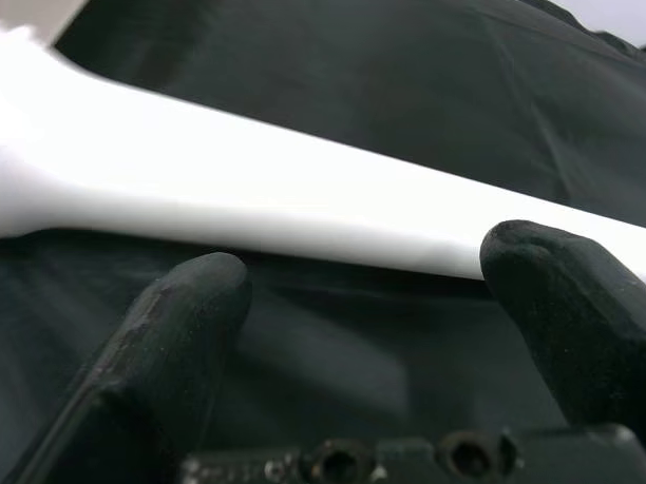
How much farther point (154, 217) is than point (585, 257) from the camera: three centimetres.
Comparing how far point (455, 191) and point (159, 186) are from the camera, the farther is point (455, 191).
The camera is separated from point (144, 328) by seven centimetres.
The distance from the camera to point (347, 193) is twelve centimetres.
The camera is separated from point (118, 220) by eleven centimetres.
